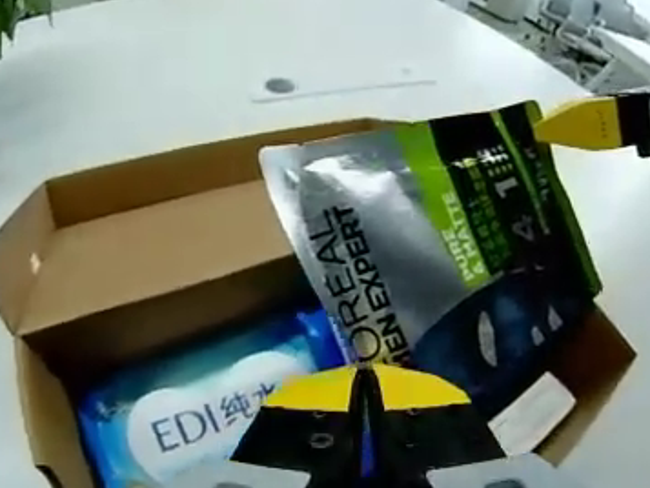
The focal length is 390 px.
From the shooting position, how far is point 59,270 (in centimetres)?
19.3

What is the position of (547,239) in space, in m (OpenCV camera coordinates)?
(0.110, 0.000, 0.169)

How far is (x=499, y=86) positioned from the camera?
57.5cm

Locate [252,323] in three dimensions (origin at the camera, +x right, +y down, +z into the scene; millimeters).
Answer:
(-42, 46, 215)

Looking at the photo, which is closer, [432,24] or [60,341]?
[60,341]

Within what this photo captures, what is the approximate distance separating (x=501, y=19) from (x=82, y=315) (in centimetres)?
511.9

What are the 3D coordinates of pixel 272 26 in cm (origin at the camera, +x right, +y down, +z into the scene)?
(-10.5, -38.7, 61.4)

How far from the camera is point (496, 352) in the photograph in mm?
152

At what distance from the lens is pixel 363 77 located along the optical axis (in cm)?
51.4

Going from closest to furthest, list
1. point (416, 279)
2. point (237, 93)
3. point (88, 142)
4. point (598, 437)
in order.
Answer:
point (416, 279) < point (598, 437) < point (88, 142) < point (237, 93)

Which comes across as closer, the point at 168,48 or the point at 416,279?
the point at 416,279

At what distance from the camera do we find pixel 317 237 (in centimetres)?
12.9

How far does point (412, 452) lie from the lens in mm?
68

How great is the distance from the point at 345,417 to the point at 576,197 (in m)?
0.446

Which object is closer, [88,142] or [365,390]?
[365,390]

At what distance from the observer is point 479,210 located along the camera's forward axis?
0.158 meters

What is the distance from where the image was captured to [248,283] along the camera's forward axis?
0.619 feet

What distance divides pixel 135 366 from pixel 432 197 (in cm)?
17.9

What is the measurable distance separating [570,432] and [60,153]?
19.30 inches

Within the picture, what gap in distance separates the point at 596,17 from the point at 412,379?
14.639 feet

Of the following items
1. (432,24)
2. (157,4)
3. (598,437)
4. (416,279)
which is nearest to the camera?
(416,279)

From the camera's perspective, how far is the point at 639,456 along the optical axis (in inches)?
7.74

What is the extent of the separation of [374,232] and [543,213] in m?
0.097
